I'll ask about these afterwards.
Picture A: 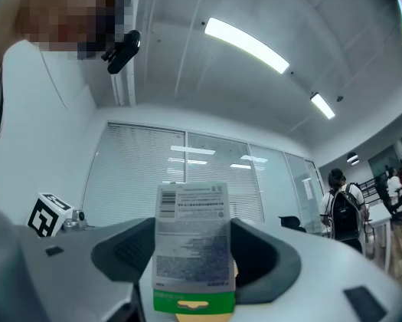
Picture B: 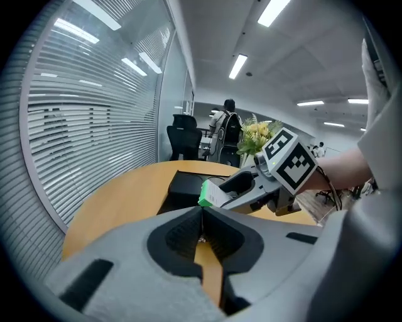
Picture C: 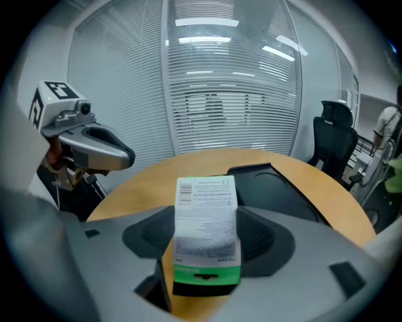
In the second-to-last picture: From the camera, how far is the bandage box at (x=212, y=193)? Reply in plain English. The camera depth at the bandage box at (x=212, y=193) is 0.20 metres.
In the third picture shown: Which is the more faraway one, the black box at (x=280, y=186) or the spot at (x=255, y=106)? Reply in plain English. Checking the black box at (x=280, y=186) against the spot at (x=255, y=106), the farther from the camera turns out to be the spot at (x=255, y=106).
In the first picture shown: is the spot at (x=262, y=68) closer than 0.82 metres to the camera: no
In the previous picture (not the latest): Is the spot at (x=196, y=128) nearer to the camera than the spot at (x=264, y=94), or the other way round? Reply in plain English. Weighing the spot at (x=264, y=94) against the spot at (x=196, y=128) for camera distance, the nearer is the spot at (x=196, y=128).
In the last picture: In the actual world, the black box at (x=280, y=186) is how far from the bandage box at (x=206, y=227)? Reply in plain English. The segment joining the black box at (x=280, y=186) and the bandage box at (x=206, y=227) has a length of 0.22 metres.
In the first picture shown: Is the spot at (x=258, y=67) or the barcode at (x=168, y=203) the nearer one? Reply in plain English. Of the spot at (x=258, y=67) and the barcode at (x=168, y=203), nearest the camera position is the barcode at (x=168, y=203).
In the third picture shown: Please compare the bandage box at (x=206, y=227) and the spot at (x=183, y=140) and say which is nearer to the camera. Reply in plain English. From the camera's viewpoint, the closer of the bandage box at (x=206, y=227) and the spot at (x=183, y=140) is the bandage box at (x=206, y=227).
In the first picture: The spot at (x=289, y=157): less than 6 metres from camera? yes
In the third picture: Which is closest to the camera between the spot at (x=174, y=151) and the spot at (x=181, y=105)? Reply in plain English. For the spot at (x=174, y=151) versus the spot at (x=181, y=105), closer to the camera is the spot at (x=181, y=105).
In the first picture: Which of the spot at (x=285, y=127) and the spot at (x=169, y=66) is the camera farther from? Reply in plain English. When the spot at (x=285, y=127) and the spot at (x=169, y=66) are compared by camera distance, the farther is the spot at (x=285, y=127).
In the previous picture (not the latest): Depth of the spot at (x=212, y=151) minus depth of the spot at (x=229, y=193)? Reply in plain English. The difference in camera distance, the spot at (x=212, y=151) minus the spot at (x=229, y=193), is 1.36 metres.
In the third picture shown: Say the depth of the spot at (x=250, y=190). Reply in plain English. Relative to the camera, the spot at (x=250, y=190) sits at a depth of 0.20 metres.
